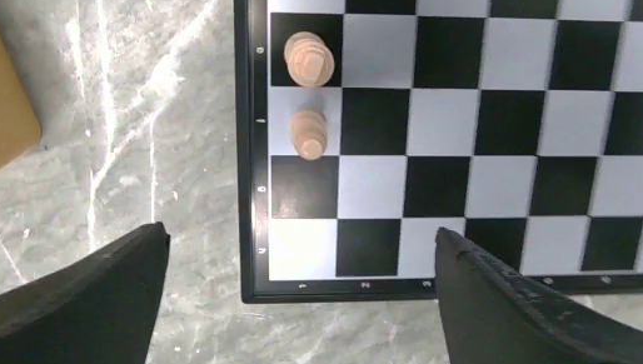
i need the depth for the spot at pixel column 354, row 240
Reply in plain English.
Looks like 26.5 cm.
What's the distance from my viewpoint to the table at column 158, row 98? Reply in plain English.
Somewhere near 25.2 cm.
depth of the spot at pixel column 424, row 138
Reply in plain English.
Depth: 25.1 cm.
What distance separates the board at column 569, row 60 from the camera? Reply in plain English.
The camera is 24.4 cm from the board at column 569, row 60.
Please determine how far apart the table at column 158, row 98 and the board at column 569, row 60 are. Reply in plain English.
Roughly 19.0 cm in a straight line.
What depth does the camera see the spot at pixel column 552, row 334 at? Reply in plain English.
Depth: 7.7 cm.
